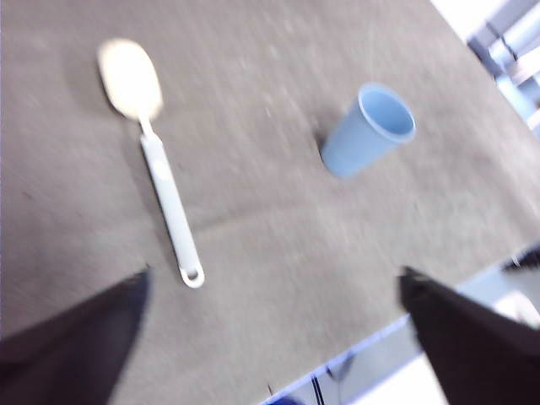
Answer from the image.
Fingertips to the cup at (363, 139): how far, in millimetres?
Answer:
349
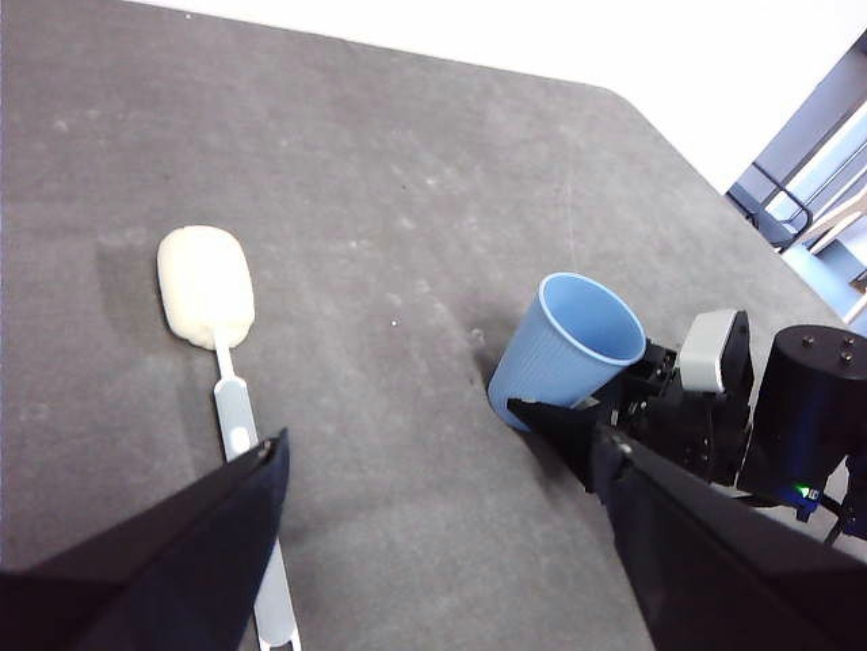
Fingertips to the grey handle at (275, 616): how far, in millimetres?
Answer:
234
